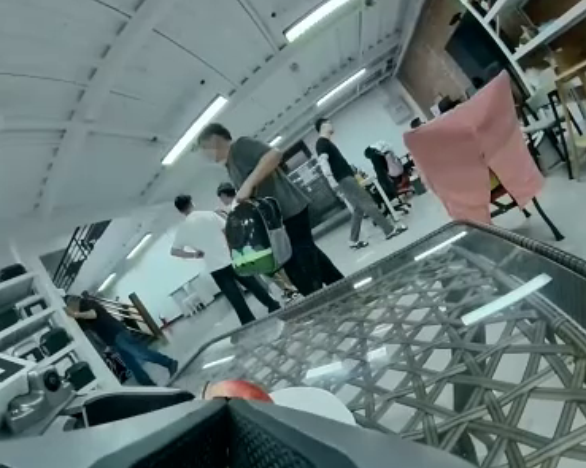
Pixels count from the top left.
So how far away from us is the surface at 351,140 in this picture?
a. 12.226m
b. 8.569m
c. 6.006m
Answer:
c.
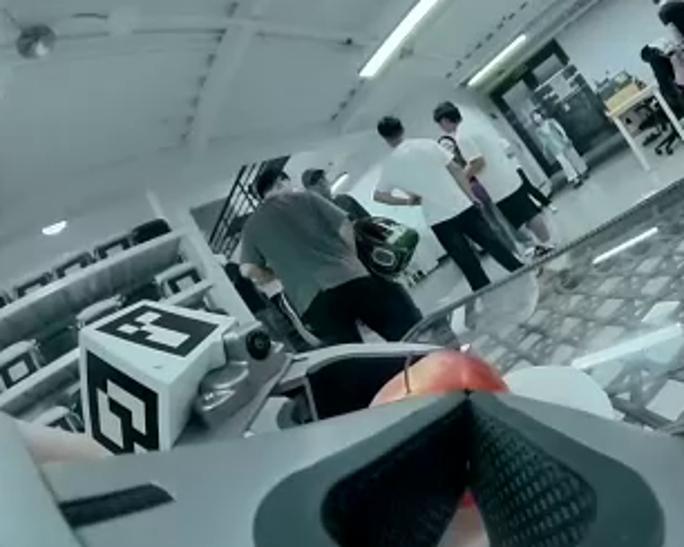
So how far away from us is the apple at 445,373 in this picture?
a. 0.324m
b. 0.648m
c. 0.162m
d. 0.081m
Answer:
c.
